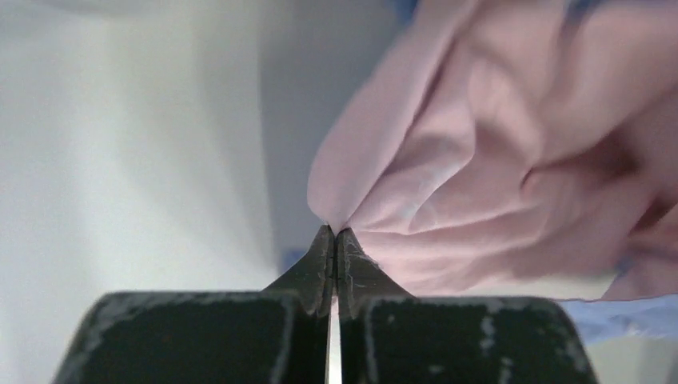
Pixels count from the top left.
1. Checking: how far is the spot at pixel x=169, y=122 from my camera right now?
0.251 m.
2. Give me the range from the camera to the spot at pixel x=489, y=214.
0.244 m.
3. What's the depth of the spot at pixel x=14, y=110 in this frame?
0.233 m.
